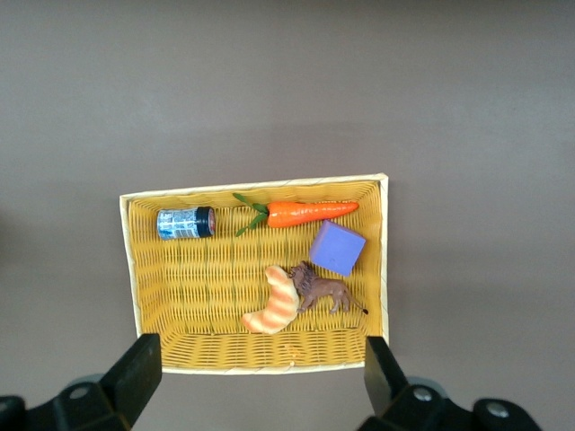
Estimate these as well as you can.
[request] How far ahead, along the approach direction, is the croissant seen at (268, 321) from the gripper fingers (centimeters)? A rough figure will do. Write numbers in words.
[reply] Thirty-seven centimetres
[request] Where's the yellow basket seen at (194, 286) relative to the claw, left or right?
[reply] Left
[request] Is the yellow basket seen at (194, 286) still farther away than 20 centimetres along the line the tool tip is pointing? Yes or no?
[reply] Yes
